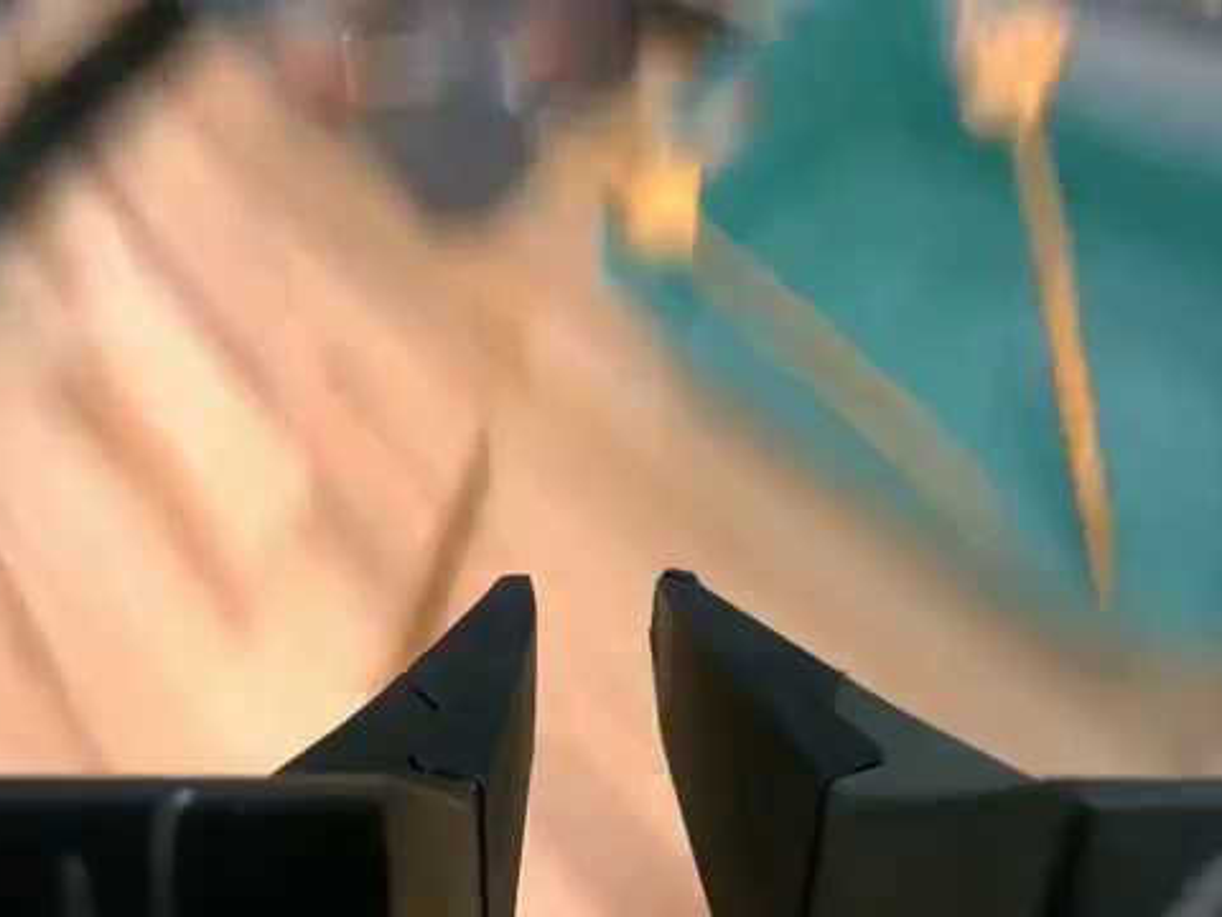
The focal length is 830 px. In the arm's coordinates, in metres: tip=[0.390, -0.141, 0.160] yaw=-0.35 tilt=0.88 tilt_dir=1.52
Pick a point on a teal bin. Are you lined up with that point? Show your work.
Teal bin: pixel (861, 194)
Where the gripper would land, going straight down: (745, 754)
Error right in the picture ≈ 0.067 m
Error up in the picture ≈ 0.194 m
Picture right, in the arm's axes = (cos(yaw), sin(yaw)) = (cos(-0.35), sin(-0.35)) = (0.939, -0.343)
Picture up, in the arm's axes = (-sin(yaw), cos(yaw)) = (0.343, 0.939)
Move = error right × picture right + error up × picture up = 0.067 × (0.939, -0.343) + 0.194 × (0.343, 0.939) = (0.129, 0.159) m
New position = tip + move = (0.390, -0.141) + (0.129, 0.159) = (0.519, 0.018) m
Distance to move = √(0.129² + 0.159²) = 0.205 m
Lined up (within 0.02 m)? 0.205 ≥ 0.02, so no
